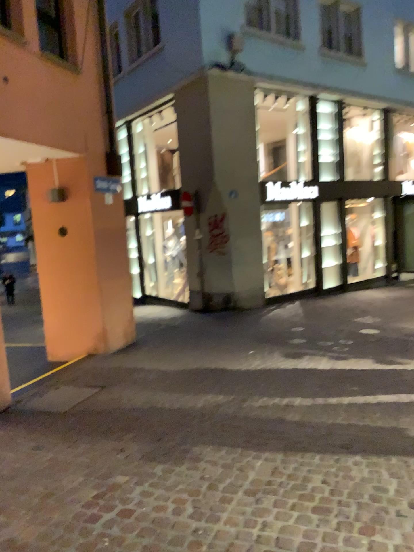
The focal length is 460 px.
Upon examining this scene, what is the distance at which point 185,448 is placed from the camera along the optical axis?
11.0 ft

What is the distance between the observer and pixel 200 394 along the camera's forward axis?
4.54m

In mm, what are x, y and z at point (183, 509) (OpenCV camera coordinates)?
(-127, 1327, 2555)

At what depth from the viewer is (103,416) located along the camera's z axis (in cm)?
403

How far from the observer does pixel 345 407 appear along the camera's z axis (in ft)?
13.2

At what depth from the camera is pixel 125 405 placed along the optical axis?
4.29 meters

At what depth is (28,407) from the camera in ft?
14.1

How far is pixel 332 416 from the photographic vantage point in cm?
385

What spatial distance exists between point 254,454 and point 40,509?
1.41 m

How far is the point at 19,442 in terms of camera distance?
3545mm

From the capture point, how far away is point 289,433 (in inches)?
139

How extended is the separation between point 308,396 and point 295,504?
1850 millimetres

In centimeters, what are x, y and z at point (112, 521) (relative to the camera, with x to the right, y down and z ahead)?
(-50, 134, 244)

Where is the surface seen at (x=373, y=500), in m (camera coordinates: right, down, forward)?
(0.93, 1.29, 2.57)
